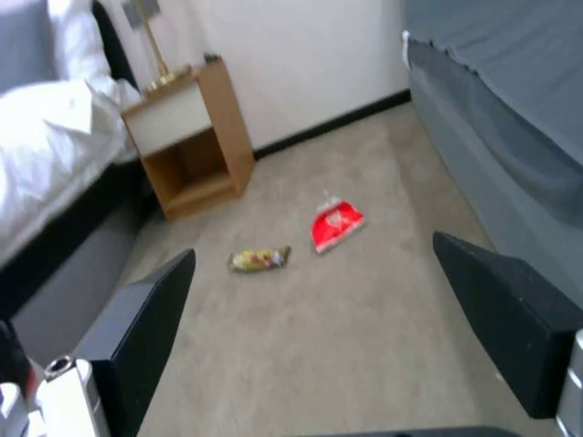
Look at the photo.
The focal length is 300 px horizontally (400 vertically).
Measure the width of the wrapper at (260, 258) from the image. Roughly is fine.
6 centimeters

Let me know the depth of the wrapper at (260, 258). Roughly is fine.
92 centimeters

